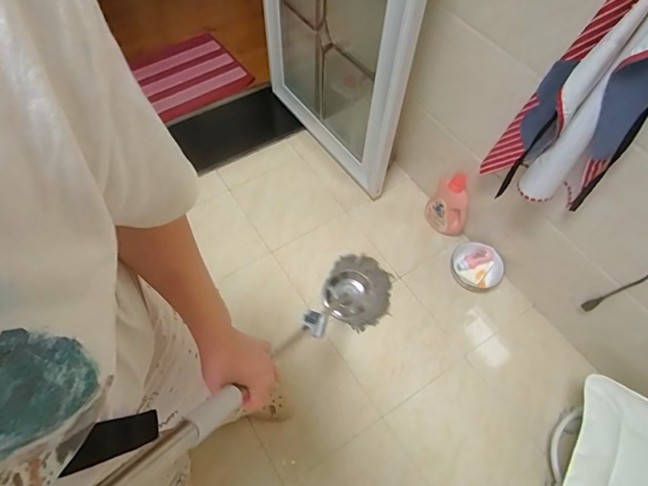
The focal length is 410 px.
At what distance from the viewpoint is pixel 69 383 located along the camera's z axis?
22.8 centimetres

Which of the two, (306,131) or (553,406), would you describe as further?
(306,131)

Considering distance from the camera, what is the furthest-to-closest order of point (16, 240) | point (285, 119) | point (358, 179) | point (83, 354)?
point (285, 119)
point (358, 179)
point (83, 354)
point (16, 240)

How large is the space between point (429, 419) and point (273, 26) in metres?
1.477

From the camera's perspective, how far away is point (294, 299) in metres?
1.273

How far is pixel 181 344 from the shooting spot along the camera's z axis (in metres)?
0.558

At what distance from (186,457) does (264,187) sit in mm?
948

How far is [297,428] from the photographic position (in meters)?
1.087

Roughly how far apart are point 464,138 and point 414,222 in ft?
1.185

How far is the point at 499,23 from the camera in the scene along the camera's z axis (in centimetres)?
98.6

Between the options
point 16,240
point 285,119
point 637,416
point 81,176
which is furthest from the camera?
point 285,119

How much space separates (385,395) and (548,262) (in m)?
0.608

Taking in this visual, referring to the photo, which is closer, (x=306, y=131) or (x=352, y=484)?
(x=352, y=484)

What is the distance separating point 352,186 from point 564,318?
2.736ft

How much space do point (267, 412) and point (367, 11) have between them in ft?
4.438

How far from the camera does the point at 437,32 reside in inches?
45.95

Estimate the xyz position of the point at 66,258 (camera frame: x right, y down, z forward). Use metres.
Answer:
(-0.136, 0.008, 0.218)

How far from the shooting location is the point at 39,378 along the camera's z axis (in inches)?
8.31

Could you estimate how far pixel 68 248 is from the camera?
0.712ft

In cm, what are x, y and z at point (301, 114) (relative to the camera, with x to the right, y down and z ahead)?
(-9.1, -52.3, 167.6)

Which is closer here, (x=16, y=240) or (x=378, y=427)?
(x=16, y=240)

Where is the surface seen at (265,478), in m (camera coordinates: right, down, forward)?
(-0.146, 0.590, 1.035)

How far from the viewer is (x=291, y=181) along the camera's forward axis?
1.586 meters
